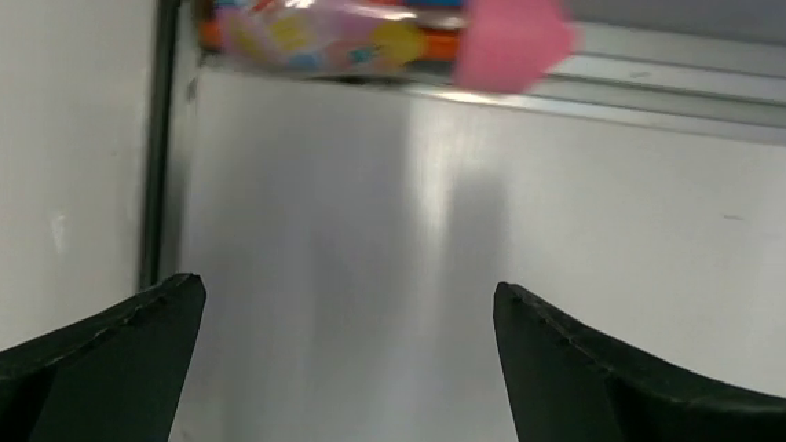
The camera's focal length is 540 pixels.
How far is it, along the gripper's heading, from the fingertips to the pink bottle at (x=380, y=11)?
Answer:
The pink bottle at (x=380, y=11): 85 mm.
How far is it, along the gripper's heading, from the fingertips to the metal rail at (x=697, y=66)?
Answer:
The metal rail at (x=697, y=66): 98 mm.
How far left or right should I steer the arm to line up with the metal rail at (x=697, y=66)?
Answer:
About 132 mm right, I think.
